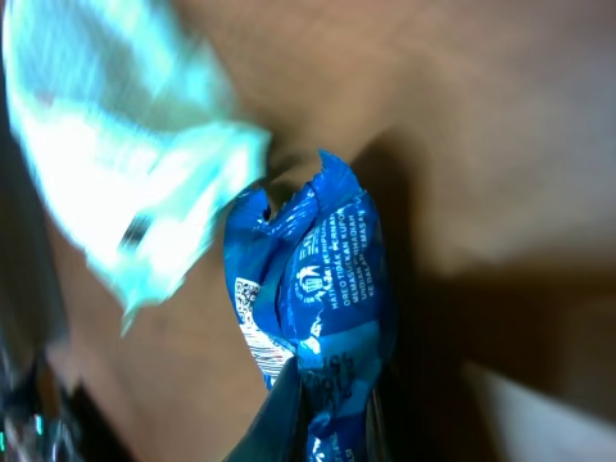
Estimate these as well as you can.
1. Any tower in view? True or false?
False.
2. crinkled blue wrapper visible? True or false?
True.
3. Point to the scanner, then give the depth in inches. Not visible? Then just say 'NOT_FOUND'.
NOT_FOUND
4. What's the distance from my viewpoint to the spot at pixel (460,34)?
2.9 inches.
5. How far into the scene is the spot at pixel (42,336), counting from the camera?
13.9 inches.
